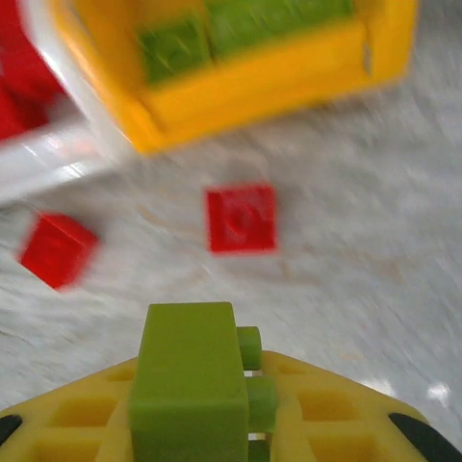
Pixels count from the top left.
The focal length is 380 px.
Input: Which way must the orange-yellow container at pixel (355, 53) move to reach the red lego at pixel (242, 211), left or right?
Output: left
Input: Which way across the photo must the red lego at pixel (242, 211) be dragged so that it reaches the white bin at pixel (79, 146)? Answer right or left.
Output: left
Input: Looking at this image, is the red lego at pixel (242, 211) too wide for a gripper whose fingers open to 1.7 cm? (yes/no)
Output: yes
